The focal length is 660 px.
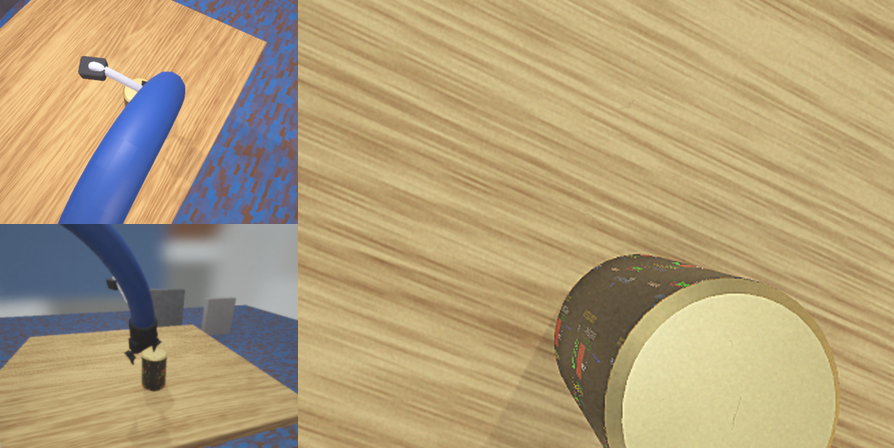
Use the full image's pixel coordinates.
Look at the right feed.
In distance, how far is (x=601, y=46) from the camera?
29.3 centimetres

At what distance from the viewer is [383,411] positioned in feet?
0.915

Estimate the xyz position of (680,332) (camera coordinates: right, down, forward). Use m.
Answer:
(0.024, 0.031, 0.188)

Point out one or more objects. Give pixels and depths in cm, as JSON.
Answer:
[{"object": "can", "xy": [698, 383], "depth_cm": 19.0}]

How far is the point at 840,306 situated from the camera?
1.050 ft

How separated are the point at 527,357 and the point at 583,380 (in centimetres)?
7.5

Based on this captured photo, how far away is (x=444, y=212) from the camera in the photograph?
282 mm

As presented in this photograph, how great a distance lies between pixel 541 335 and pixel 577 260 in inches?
1.41

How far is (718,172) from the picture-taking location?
0.306m

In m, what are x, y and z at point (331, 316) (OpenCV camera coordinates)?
(-0.107, 0.037, 0.274)

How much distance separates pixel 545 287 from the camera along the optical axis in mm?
291

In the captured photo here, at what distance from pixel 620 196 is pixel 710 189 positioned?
4.3cm

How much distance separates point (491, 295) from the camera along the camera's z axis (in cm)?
28.6

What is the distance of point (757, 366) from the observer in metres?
0.193
